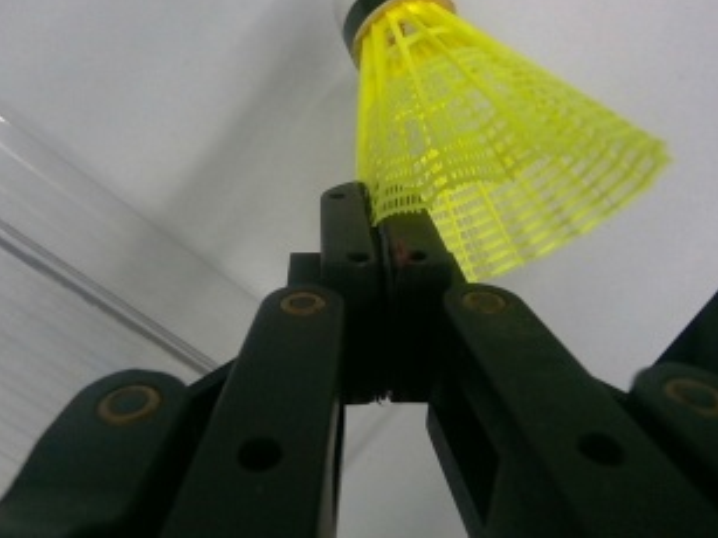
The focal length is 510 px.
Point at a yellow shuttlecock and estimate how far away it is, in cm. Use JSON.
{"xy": [492, 148], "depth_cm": 10.6}
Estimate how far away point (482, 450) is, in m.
0.07
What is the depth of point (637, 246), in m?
0.19
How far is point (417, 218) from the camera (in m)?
0.10
